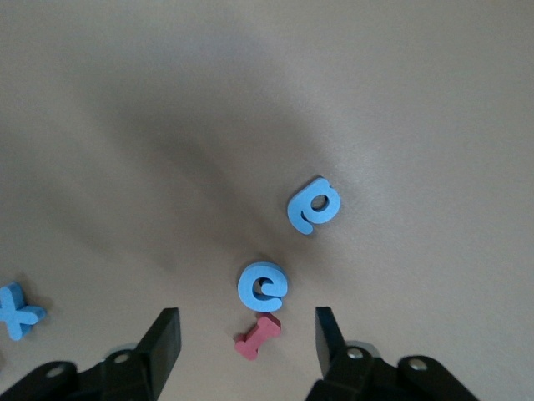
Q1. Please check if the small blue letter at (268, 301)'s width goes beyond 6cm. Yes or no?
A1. no

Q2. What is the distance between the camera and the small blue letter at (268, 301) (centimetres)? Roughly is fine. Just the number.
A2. 21

